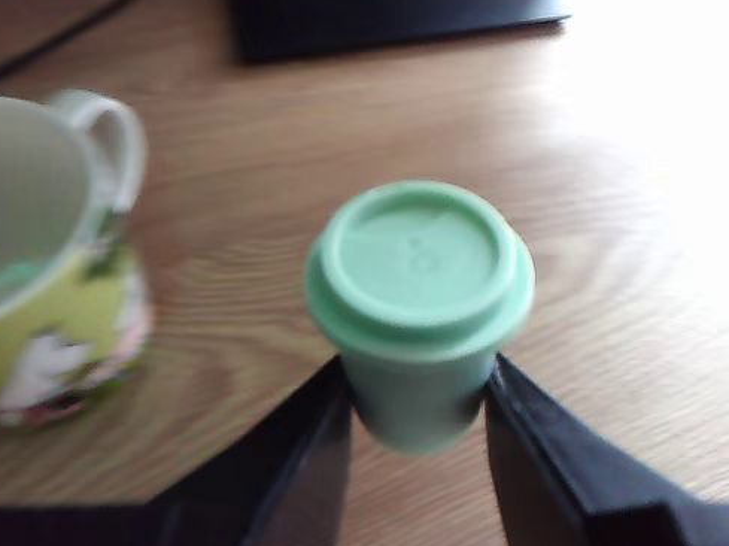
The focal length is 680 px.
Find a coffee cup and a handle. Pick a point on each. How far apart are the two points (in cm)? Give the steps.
Coffee cup: pixel (30, 312), depth ≈ 16.8 cm
Handle: pixel (82, 108), depth ≈ 21.9 cm
Offset in the image plane ≈ 6.0 cm
Depth offset = 21.9 − 16.8 = 5.1 cm
Distance = √(offset in the image plane² + depth offset²) = √(6.0² + 5.1²) = 7.9 cm
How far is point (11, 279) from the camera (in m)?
0.249
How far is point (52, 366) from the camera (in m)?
0.188
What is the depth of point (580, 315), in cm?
25.9
